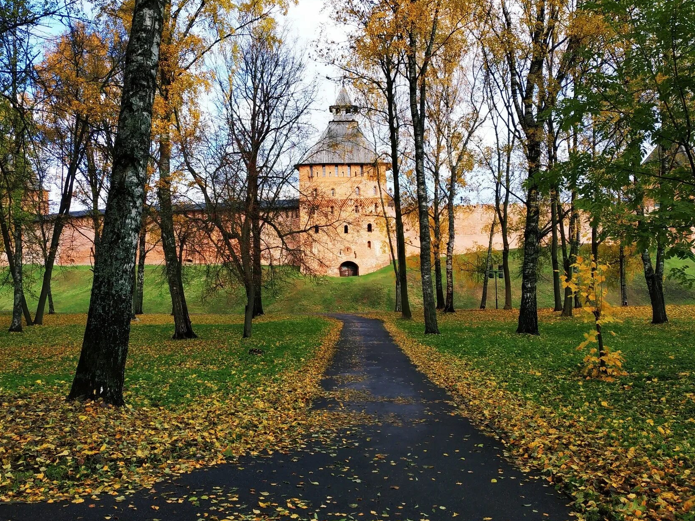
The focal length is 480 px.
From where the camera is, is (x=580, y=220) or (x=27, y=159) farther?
(x=580, y=220)

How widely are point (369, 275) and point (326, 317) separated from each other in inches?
723

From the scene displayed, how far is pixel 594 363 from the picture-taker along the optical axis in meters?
9.00

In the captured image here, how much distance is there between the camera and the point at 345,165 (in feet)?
165

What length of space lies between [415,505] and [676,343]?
11.4 m

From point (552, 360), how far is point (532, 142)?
23.9 feet

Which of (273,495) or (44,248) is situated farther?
(44,248)

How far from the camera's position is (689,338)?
13473 mm

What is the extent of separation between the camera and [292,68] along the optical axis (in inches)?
764

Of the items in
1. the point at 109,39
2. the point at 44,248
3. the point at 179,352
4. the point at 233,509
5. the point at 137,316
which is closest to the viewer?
the point at 233,509

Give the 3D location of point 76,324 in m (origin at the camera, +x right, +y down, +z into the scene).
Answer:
(-13.06, 3.07, 22.85)

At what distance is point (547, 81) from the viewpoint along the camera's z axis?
614 inches

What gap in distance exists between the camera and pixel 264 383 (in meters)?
9.26

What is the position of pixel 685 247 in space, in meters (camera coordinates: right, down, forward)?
(4.25, -0.17, 6.30)

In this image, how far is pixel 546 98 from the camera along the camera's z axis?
15063 mm

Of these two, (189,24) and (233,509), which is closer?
(233,509)

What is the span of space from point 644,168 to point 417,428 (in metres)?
4.59

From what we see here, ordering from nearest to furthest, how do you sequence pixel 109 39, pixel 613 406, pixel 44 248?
pixel 613 406, pixel 109 39, pixel 44 248

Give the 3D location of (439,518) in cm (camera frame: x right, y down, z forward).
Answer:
(72, 203, 393)

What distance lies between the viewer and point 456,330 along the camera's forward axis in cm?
1816

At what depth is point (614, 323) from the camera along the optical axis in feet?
56.7

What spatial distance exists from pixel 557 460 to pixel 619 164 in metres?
3.92

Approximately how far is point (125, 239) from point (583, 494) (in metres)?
5.62
